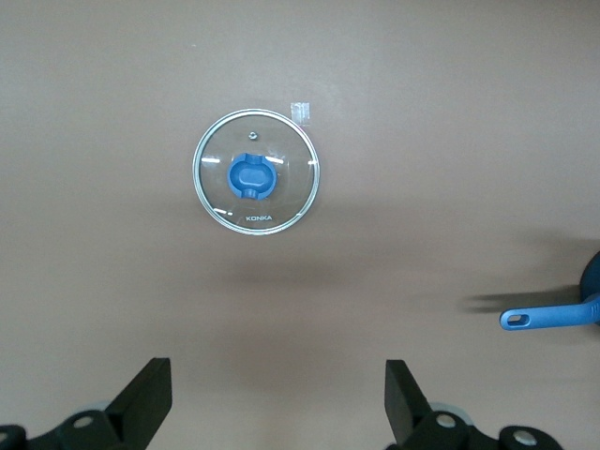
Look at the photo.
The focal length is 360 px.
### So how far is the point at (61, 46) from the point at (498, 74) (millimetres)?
567 millimetres

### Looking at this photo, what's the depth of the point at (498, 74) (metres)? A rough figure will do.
0.48 metres

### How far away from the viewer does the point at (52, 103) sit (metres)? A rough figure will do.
0.47 metres

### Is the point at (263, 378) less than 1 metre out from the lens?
Yep

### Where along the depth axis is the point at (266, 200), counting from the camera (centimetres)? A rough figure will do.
51 centimetres

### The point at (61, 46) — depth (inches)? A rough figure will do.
18 inches

